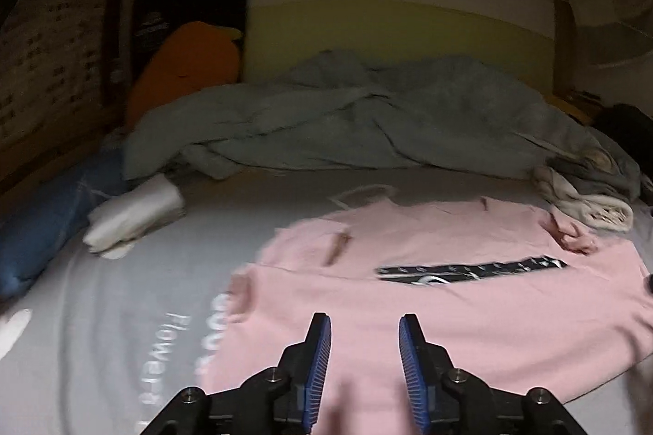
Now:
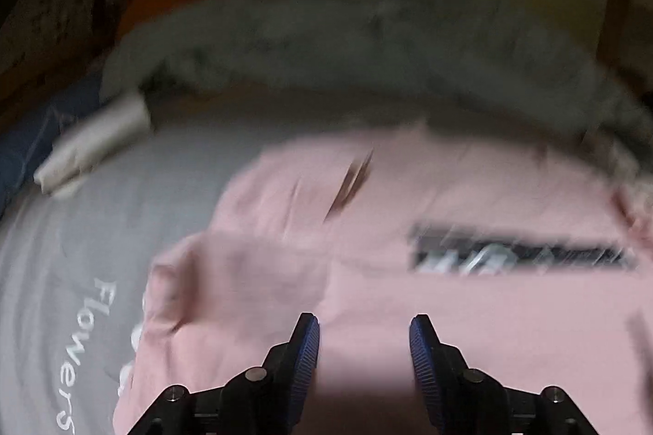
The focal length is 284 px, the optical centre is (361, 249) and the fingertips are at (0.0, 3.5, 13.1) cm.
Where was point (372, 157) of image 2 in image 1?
[352, 227]
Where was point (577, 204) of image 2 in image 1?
[513, 231]
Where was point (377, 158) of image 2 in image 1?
[356, 226]
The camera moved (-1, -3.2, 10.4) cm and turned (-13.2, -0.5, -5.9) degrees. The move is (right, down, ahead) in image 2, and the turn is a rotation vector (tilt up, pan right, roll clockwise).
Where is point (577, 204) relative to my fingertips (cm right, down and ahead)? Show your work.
In image 1: (513, 231)
Lens distortion: too large to triangulate
Depth ≈ 23.7 cm
Right of the camera ≈ 23.2 cm
Down from the camera ≈ -4.8 cm
From the fingertips = (right, down, depth) - fingertips = (23.2, -4.8, 23.7) - (0.0, 3.5, 13.1) = (23.2, -8.3, 10.6) cm
Between the fingers? no
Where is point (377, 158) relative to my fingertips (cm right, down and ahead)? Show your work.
In image 1: (356, 226)
Lens distortion: too large to triangulate
Depth ≈ 24.8 cm
Right of the camera ≈ 1.5 cm
Down from the camera ≈ -8.2 cm
From the fingertips = (right, down, depth) - fingertips = (1.5, -8.2, 24.8) - (0.0, 3.5, 13.1) = (1.5, -11.7, 11.7) cm
Between the fingers? no
